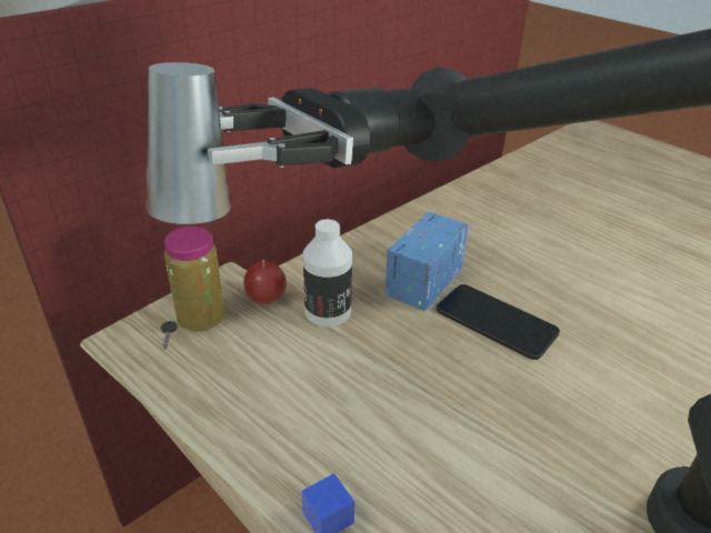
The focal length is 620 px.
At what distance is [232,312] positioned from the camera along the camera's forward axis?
0.852m

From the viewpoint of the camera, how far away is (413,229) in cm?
88.5

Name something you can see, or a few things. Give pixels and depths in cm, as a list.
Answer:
- box (426, 260): 82.3 cm
- bottle (327, 277): 78.4 cm
- jar (194, 278): 76.2 cm
- block (328, 505): 57.6 cm

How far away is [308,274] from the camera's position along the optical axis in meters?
0.796

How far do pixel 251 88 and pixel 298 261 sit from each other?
1.004 ft

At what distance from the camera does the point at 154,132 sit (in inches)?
17.71

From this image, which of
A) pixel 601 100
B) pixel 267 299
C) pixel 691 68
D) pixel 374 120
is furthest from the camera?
pixel 267 299

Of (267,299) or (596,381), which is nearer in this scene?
(596,381)

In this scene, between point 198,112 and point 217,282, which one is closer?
point 198,112

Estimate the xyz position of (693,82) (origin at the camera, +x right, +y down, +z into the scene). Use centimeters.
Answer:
(23.7, -12.9, 43.2)

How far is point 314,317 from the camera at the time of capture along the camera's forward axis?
2.721 ft

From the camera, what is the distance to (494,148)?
5.390 feet

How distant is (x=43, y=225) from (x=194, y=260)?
11.15 inches

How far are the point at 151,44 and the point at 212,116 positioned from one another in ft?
1.629

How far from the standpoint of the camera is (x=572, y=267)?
3.139 feet

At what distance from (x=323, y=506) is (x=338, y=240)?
33.1cm

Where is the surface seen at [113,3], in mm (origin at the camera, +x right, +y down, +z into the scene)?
(-317, -345, 810)

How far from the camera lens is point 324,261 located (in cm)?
77.6
